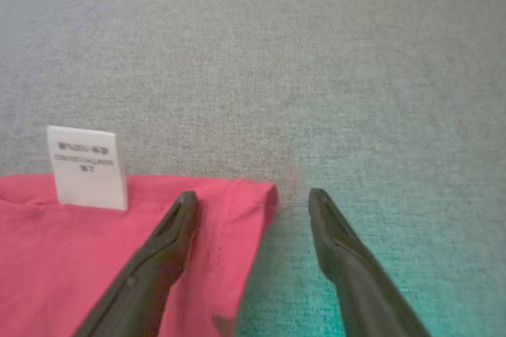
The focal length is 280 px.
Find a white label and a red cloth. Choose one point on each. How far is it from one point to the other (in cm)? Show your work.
White label: pixel (87, 167), depth ~ 10.0 cm
Red cloth: pixel (0, 266), depth ~ 10.4 cm
Gap in the image plane ~ 5.4 cm
Depth gap = 10.4 - 10.0 = 0.4 cm
Distance = sqrt(gap in the image plane**2 + depth gap**2) = sqrt(5.4**2 + 0.4**2) = 5.4 cm
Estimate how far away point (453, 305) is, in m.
0.09
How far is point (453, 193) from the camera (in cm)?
10.8
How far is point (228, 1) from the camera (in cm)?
17.4
